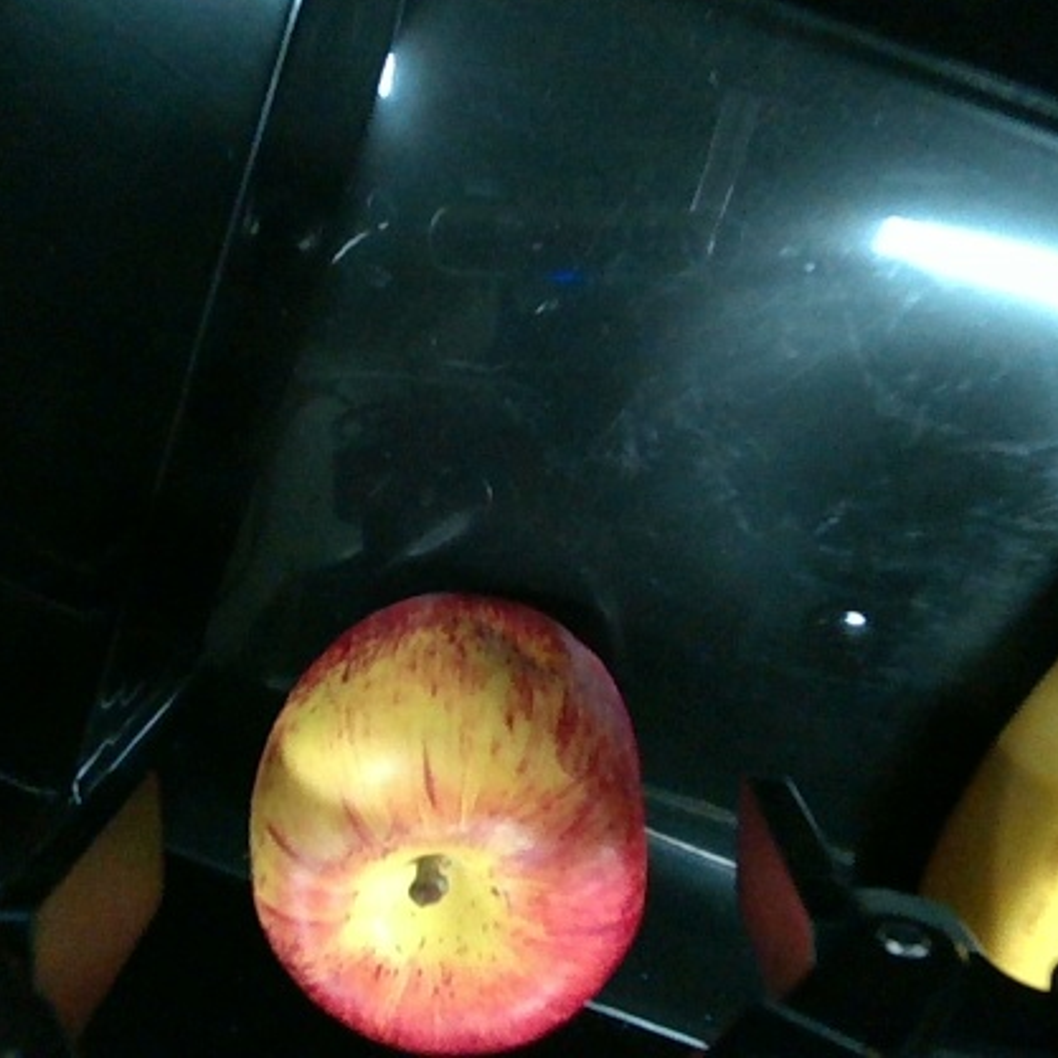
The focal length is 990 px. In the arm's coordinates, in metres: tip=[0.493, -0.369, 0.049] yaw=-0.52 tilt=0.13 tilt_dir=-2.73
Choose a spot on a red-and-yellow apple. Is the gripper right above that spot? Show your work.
Red-and-yellow apple: at (447, 856)
Spot straight below the gripper: (448, 831)
Error right in the image ≈ 0.002 m
Error up in the image ≈ 0.003 m
Image right, in the arm's axes = (cos(yaw), sin(yaw)) = (cos(-0.52), sin(-0.52)) = (0.868, -0.497)
Image up, in the arm's axes = (-sin(yaw), cos(yaw)) = (0.497, 0.868)
Move = error right · image right + error up · image up = 0.002 · (0.868, -0.497) + 0.003 · (0.497, 0.868) = (0.003, 0.002) m
New position = tip + move = (0.493, -0.369) + (0.003, 0.002) = (0.496, -0.367) m
Distance to move = √(0.003² + 0.002²) = 0.004 m
Lined up (within 0.02 m)? 0.004 < 0.02, so yes
